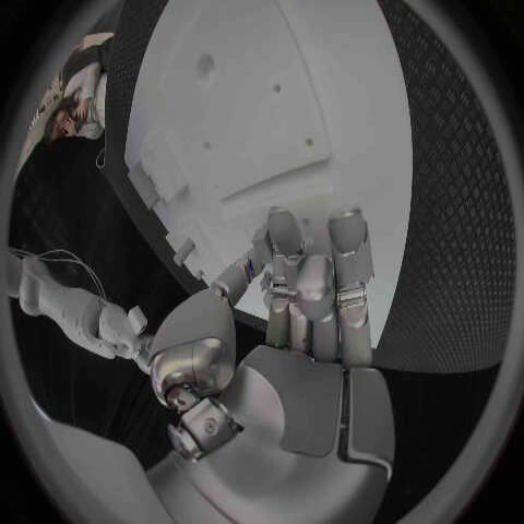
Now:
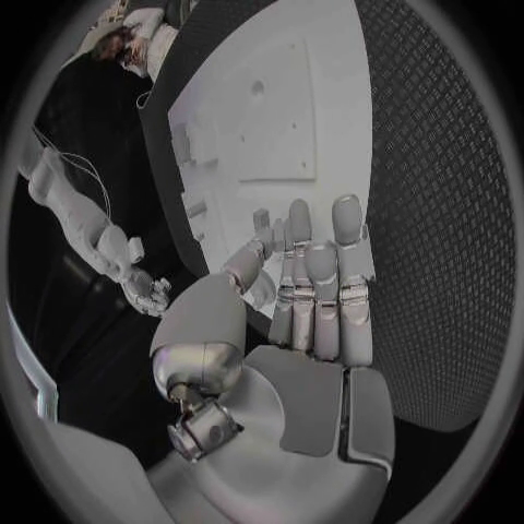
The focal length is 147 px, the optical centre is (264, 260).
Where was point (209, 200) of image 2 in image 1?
[194, 235]
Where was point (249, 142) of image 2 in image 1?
[217, 145]
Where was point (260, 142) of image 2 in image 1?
[232, 137]
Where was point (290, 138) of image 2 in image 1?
[276, 110]
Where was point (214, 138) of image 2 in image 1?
[175, 161]
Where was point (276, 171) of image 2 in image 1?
[268, 169]
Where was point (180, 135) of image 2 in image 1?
[139, 178]
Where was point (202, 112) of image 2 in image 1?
[153, 139]
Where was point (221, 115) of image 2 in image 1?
[173, 129]
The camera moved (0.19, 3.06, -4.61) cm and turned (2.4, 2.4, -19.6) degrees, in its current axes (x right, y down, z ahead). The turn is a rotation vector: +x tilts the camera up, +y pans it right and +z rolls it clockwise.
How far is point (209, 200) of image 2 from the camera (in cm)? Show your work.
Same point in image 1: (194, 235)
Lens distortion: too large to triangulate
Estimated depth ≈ 24.5 cm
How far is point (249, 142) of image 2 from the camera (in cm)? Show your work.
Same point in image 1: (217, 145)
Lens distortion: too large to triangulate
Estimated depth ≈ 14.9 cm
